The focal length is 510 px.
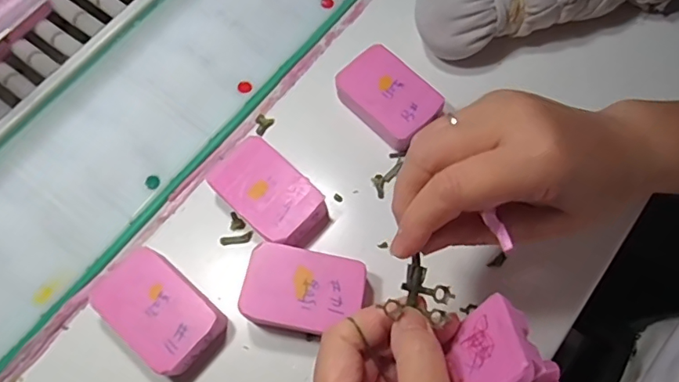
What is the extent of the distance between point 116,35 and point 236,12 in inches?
3.73

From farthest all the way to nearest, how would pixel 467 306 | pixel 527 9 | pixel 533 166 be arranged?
pixel 527 9 → pixel 467 306 → pixel 533 166

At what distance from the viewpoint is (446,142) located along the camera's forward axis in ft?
0.753

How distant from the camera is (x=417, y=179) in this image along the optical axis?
0.231m

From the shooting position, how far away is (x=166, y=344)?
1.000 ft

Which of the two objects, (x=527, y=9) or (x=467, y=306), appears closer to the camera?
(x=467, y=306)

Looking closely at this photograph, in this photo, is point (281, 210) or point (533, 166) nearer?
point (533, 166)

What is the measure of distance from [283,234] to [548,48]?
9.70 inches

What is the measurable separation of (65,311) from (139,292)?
0.058 m

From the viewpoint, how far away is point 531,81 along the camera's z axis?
39.0 cm

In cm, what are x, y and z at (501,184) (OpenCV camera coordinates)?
(6.7, -0.3, 20.8)

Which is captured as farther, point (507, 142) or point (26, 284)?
point (26, 284)

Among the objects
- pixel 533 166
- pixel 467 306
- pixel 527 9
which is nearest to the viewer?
pixel 533 166

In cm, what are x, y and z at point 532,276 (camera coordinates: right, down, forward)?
(12.4, 5.5, 32.0)

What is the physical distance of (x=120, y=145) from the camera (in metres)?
0.370

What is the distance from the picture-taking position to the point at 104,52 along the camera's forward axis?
1.333 feet

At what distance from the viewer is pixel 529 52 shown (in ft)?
1.263

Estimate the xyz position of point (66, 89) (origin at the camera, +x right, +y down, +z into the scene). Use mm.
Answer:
(-200, -75, 395)

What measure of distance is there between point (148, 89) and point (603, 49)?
350 mm

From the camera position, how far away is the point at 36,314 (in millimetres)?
332

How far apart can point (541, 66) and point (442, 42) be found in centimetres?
8.9

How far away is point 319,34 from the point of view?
40.0cm

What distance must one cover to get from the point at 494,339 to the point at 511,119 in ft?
0.318
